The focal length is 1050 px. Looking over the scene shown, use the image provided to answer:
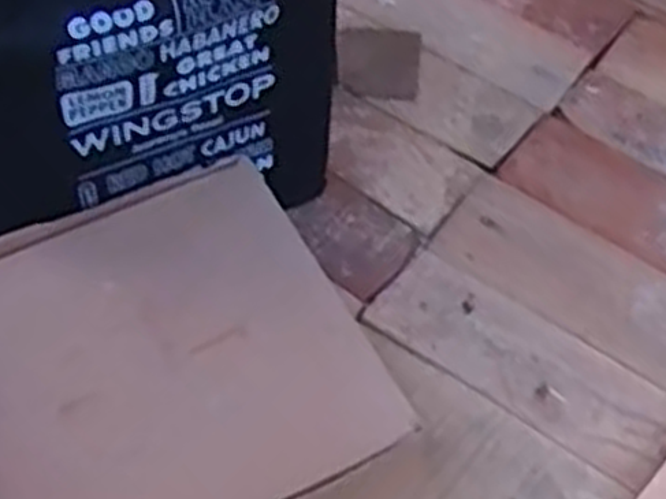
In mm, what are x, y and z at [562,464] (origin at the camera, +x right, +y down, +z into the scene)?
(161, 150, 735)

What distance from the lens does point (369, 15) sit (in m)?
0.98

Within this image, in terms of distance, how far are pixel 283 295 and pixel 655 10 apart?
0.53 m

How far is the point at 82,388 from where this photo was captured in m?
0.66

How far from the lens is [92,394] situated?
2.157ft

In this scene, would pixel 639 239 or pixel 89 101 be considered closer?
pixel 89 101

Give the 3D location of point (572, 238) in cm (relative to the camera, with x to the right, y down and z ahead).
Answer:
(19.4, -0.9, 85.7)

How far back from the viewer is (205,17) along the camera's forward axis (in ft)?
2.11

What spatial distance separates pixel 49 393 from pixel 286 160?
0.859ft

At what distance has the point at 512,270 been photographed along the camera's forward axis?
0.83 metres

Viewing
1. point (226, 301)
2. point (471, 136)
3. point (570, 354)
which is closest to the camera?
point (226, 301)

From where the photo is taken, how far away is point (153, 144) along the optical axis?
716 millimetres

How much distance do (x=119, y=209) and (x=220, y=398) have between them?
6.73 inches

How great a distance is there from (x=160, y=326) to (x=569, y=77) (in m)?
0.47

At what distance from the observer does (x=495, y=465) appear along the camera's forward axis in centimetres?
73.3

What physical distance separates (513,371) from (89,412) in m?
0.32

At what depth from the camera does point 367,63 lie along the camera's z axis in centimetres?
93.8

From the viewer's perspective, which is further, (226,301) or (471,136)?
(471,136)

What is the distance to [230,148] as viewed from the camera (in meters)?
0.76

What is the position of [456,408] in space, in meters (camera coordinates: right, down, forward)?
(0.089, 0.115, 0.761)

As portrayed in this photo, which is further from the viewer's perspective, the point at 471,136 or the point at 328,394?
the point at 471,136

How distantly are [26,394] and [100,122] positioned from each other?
0.591 feet

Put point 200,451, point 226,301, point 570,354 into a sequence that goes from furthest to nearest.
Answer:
point 570,354 → point 226,301 → point 200,451
